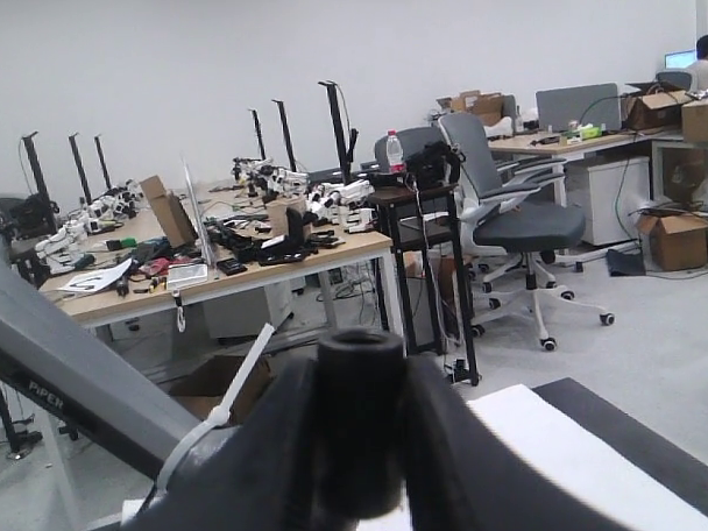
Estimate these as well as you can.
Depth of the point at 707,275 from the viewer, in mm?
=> Estimated at 3064 mm.
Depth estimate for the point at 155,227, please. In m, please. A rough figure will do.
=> I'd estimate 2.82 m.
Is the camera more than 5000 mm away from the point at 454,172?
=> no
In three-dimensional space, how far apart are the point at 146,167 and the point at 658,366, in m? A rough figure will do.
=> approx 3.37 m
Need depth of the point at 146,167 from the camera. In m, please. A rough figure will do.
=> It's about 4.03 m away.
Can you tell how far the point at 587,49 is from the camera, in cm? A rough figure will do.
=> Approximately 471 cm.
